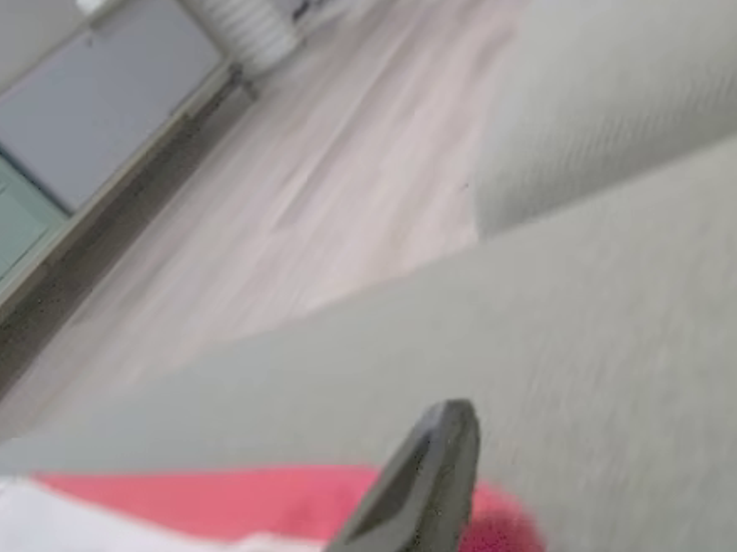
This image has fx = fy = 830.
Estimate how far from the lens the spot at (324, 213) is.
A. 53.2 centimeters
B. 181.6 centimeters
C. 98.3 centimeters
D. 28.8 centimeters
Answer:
B
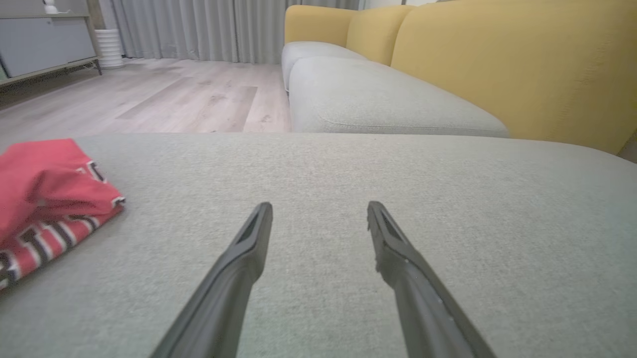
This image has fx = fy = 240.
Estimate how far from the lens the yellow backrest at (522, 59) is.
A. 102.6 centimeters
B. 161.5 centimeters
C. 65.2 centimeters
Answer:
C
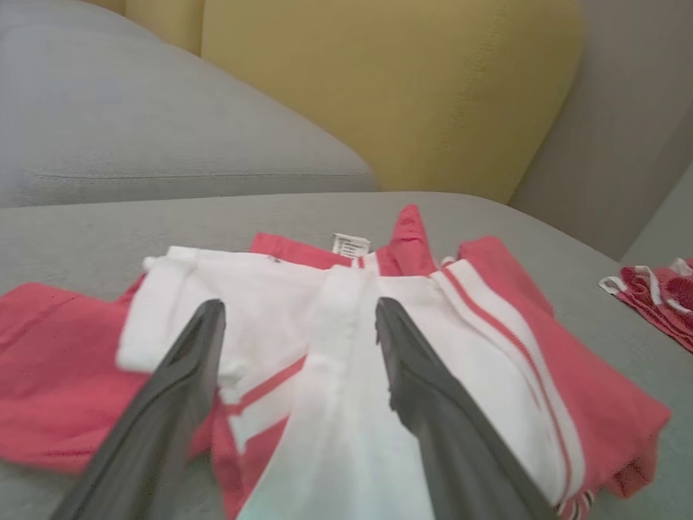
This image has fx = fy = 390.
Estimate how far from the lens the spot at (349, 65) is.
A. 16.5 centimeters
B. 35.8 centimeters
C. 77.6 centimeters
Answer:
C
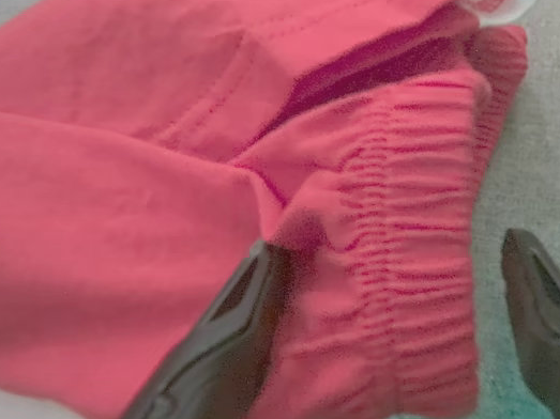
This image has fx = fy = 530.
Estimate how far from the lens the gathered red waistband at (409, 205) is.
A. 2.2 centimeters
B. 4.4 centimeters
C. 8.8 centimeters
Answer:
C
